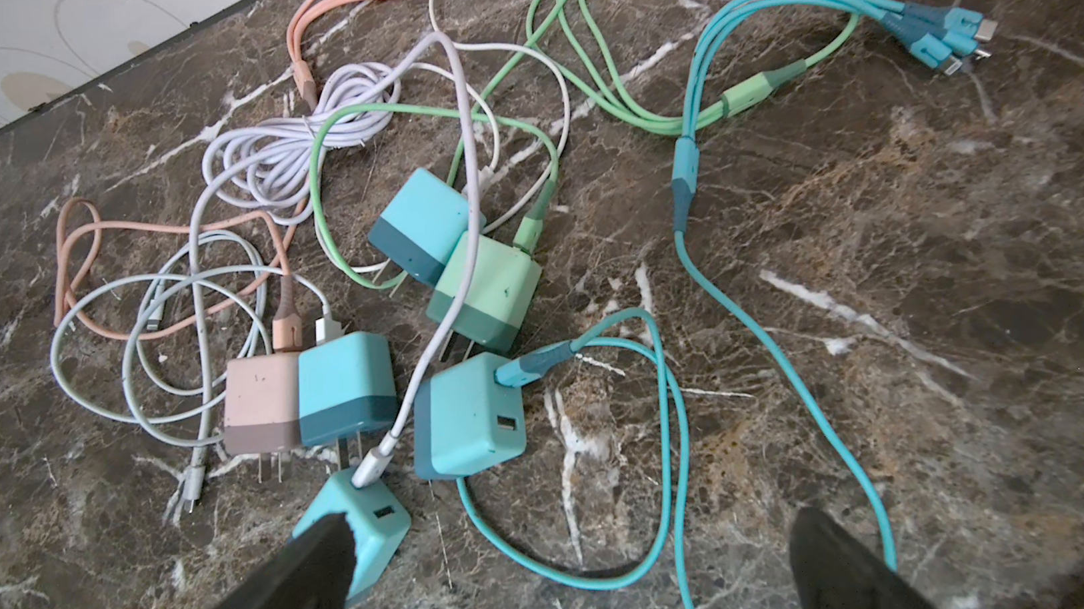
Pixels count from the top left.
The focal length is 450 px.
### Between saying the teal charger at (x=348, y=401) is on the photo's right and saying it is on the photo's left, which is the mistake, the second or the first?
The first

### Where would you grab the teal charger, its left or right side, to pull it out toward the nearest side edge of the image?
Left

